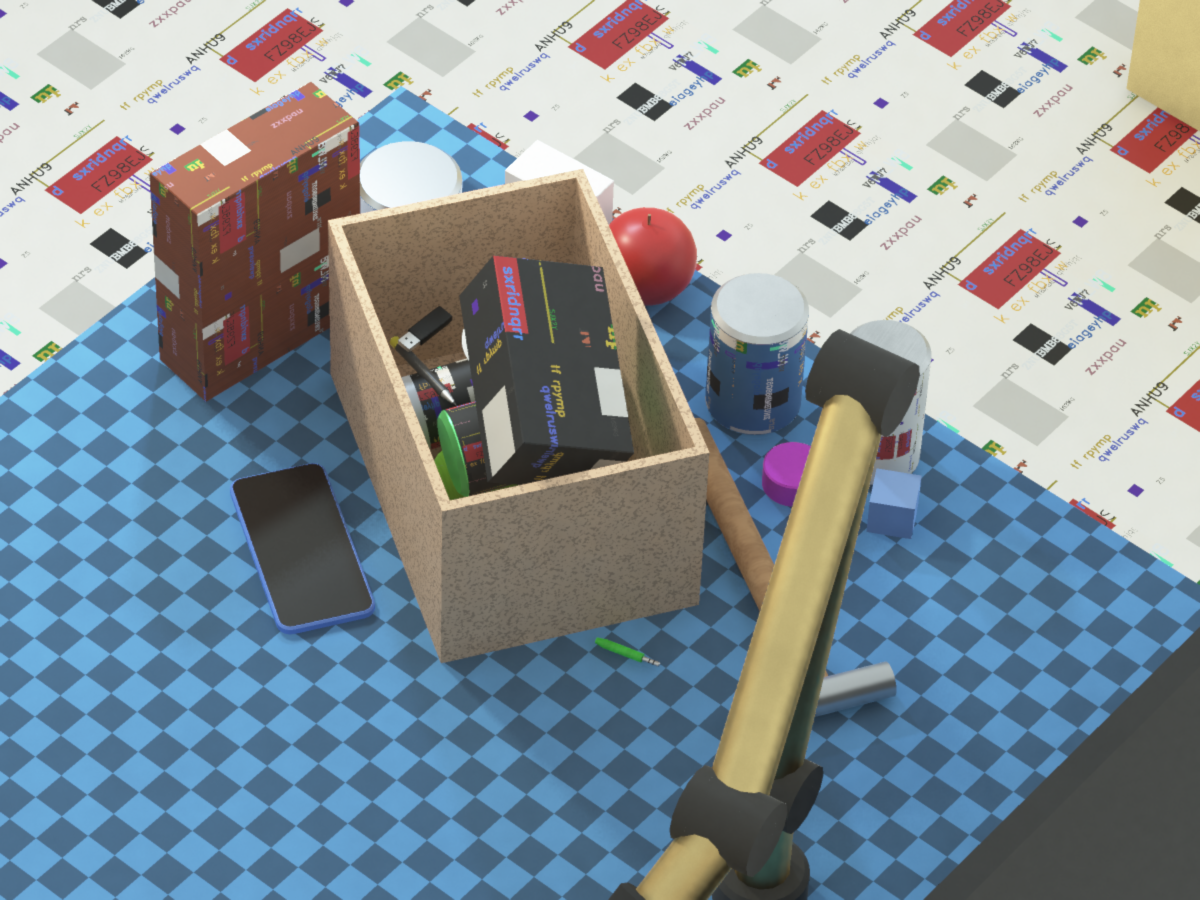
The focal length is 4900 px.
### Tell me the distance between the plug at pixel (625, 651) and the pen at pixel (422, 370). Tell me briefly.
Roughly 1 ft.

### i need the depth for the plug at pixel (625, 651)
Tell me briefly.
12 ft or so.

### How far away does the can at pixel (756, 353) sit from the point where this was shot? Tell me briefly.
Somewhere near 12 ft.

